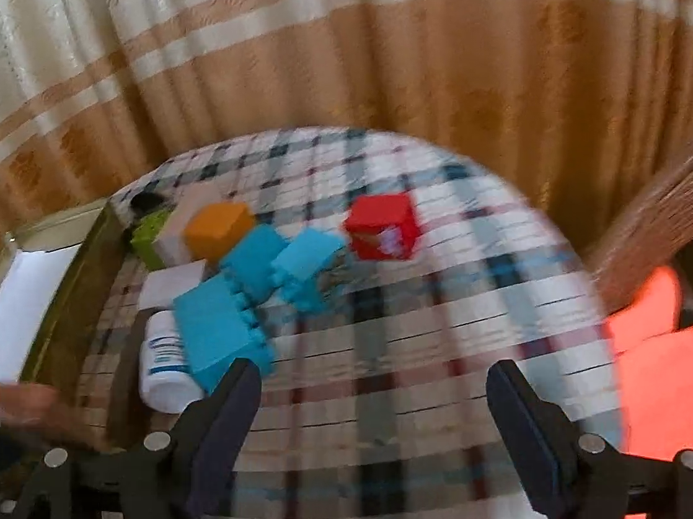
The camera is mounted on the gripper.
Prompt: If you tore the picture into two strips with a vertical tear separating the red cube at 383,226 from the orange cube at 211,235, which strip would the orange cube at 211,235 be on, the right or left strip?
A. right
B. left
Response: B. left

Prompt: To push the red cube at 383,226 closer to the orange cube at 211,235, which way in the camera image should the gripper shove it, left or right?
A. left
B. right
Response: A. left

